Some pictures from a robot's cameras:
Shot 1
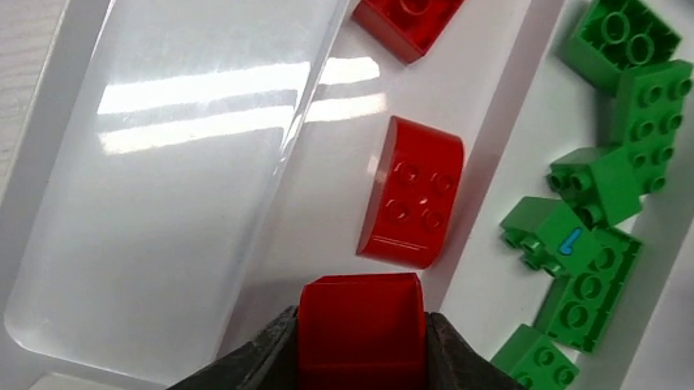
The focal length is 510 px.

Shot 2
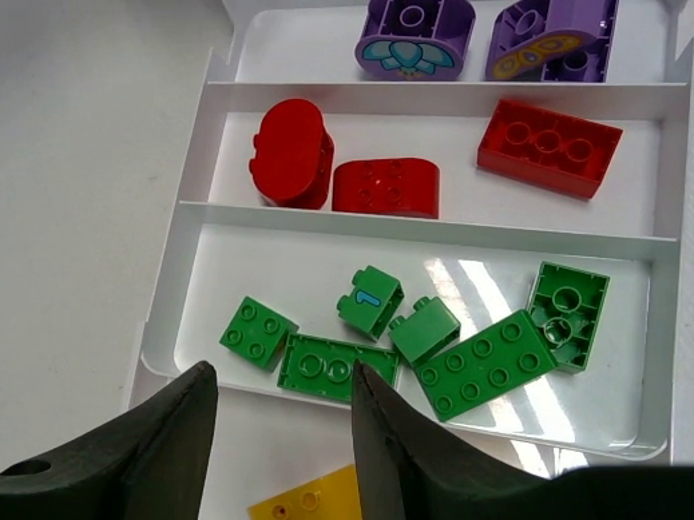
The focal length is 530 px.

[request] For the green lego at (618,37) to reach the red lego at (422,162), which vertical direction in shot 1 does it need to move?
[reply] Down.
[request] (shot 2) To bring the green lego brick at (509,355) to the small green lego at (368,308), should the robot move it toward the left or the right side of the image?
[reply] Left.
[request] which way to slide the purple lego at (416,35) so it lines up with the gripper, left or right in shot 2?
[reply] Left.
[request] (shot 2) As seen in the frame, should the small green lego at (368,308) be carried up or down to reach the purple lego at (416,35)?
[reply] Up.
